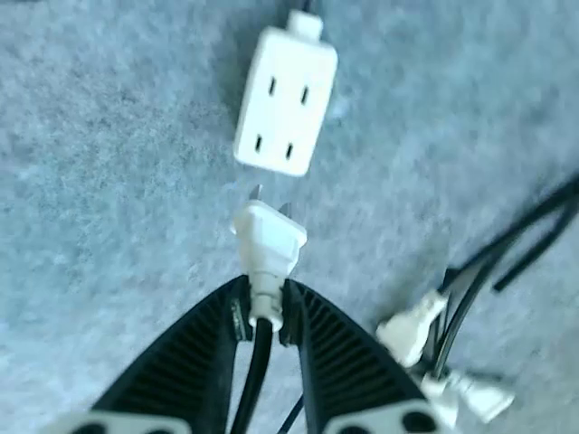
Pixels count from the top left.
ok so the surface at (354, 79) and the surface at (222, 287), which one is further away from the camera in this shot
I'd go with the surface at (354, 79).

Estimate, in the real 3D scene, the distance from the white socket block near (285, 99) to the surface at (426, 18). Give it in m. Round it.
It's about 0.06 m.

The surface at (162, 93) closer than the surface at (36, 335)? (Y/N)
Y

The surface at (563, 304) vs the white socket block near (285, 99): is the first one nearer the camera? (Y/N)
N

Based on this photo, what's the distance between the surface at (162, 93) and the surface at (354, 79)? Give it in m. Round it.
Just about 0.08 m.

